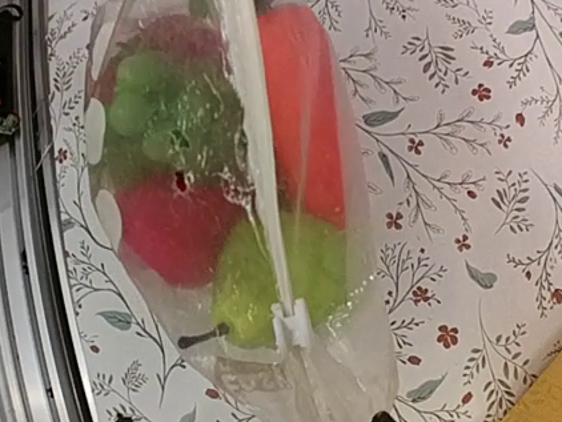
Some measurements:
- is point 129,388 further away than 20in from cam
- No
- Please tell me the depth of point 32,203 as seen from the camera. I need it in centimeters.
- About 37.8cm
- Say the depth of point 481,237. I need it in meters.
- About 0.316m
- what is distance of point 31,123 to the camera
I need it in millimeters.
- About 403mm
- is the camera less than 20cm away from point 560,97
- No
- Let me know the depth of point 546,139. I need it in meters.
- About 0.328m
